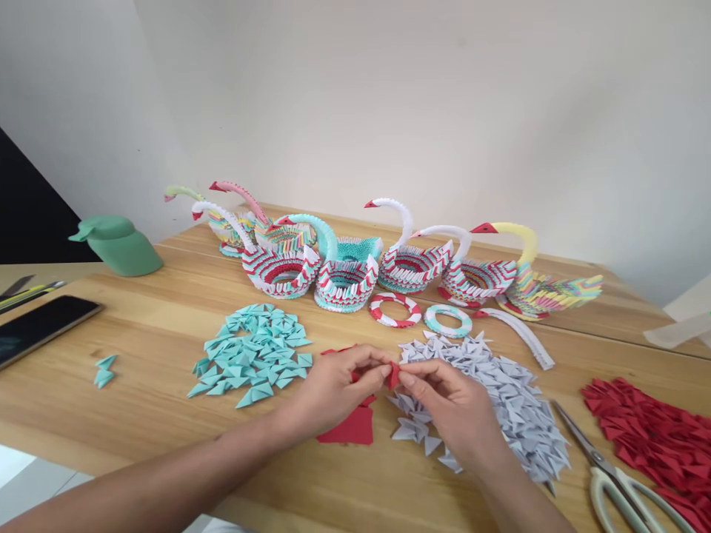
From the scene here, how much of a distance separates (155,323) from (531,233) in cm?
64.7

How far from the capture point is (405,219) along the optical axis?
1.275 ft

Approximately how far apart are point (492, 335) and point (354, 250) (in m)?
0.349

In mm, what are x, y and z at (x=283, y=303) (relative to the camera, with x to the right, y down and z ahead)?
(-134, 90, 426)

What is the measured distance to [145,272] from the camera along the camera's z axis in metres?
0.429

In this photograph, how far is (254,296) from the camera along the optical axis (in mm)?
428

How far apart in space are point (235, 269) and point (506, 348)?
0.560 m

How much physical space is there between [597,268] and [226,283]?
1.014m

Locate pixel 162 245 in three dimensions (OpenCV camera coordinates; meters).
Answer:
(-0.459, -0.068, 0.535)

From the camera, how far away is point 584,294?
1.445 feet

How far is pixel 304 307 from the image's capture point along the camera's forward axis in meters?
0.424

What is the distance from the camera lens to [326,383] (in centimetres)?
21.7

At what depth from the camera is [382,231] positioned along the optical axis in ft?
2.523

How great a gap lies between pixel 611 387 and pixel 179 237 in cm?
92.2

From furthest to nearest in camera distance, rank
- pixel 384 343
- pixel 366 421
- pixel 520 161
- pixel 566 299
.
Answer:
pixel 520 161, pixel 566 299, pixel 384 343, pixel 366 421

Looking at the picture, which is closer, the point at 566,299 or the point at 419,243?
the point at 566,299

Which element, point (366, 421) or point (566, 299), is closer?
point (366, 421)

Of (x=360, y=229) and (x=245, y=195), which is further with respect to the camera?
(x=360, y=229)

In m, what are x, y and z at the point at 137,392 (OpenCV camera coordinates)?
(-0.264, 0.203, 0.273)

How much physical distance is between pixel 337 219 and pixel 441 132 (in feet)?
1.271

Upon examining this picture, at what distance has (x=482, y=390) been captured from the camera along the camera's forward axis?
0.752 feet

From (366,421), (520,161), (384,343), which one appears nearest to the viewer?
(366,421)

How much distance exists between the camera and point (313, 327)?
39.1cm
